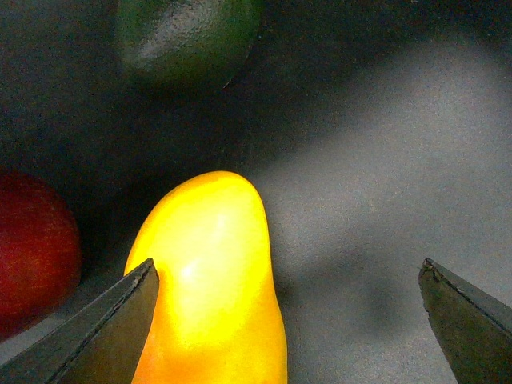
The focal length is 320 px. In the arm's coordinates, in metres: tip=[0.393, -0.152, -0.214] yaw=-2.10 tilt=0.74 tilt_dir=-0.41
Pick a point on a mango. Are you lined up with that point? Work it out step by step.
Mango: pixel (211, 281)
Where the gripper would land if lowered straight down: (283, 266)
Gap right in the picture ~ -0.023 m
Gap up in the picture ~ -0.004 m
Picture right, in the arm's axes = (cos(yaw), sin(yaw)) = (cos(-2.10), sin(-2.10)) = (-0.505, -0.863)
Picture up, in the arm's axes = (-sin(yaw), cos(yaw)) = (0.863, -0.505)
Move = gap right * picture right + gap up * picture up = -0.023 * (-0.505, -0.863) + (-0.004) * (0.863, -0.505) = (0.008, 0.022) m
New position = tip + move = (0.393, -0.152) + (0.008, 0.022) = (0.401, -0.130) m
Distance to move = sqrt(0.008**2 + 0.022**2) = 0.023 m
Lined up (within 0.02 m)? 0.023 >= 0.02, so no
